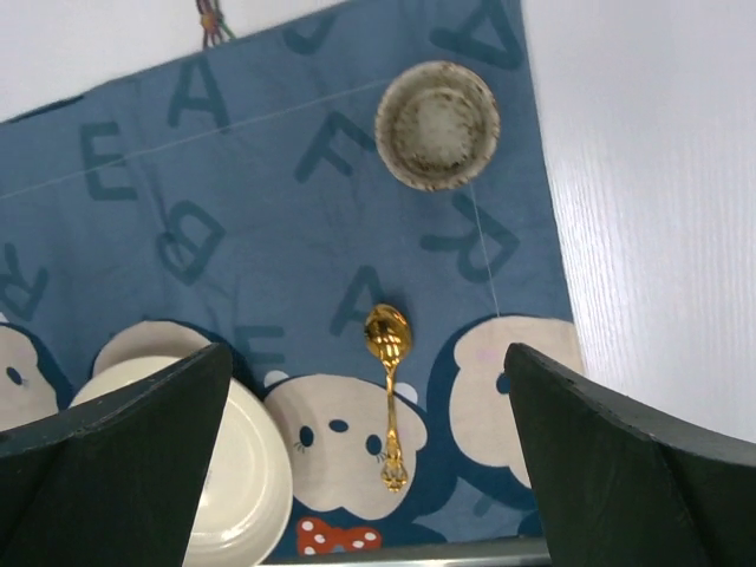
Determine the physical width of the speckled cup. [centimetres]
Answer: 7.3
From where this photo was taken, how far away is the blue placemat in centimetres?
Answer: 34.3
